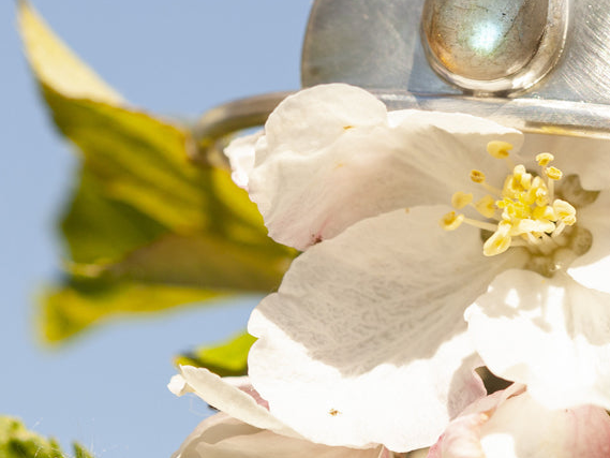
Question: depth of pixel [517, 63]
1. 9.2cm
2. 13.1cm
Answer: 2

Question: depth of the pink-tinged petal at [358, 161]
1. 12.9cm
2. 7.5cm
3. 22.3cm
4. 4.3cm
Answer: 1

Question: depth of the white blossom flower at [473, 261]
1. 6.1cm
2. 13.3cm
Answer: 2

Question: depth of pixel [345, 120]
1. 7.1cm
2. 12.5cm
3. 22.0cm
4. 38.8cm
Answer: 2

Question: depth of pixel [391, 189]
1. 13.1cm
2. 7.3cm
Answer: 1

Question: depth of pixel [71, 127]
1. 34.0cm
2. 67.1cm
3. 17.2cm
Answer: 3

